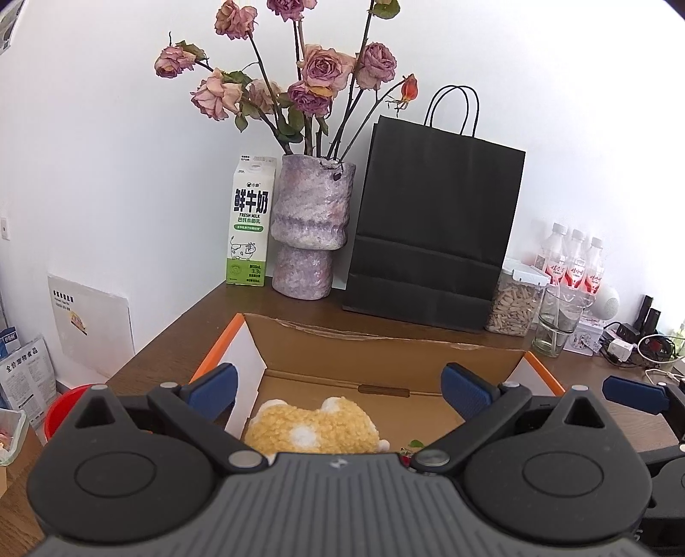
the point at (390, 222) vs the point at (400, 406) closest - The point at (400, 406)
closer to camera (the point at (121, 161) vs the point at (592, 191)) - The point at (592, 191)
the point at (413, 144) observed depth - 0.465 meters
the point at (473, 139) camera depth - 0.448 meters
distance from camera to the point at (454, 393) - 0.123 meters
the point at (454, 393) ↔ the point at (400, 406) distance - 0.215 meters
